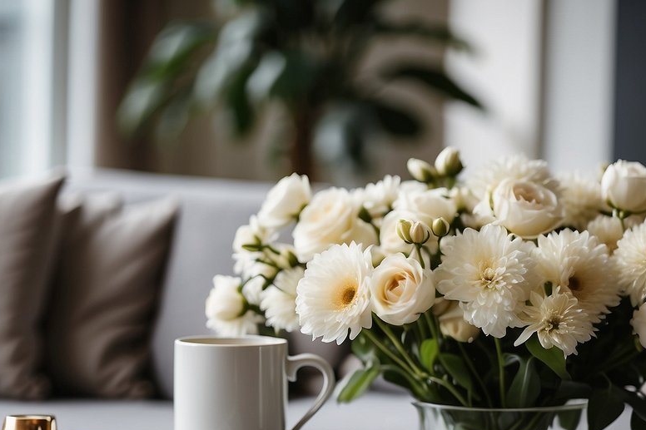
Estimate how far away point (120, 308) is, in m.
3.179
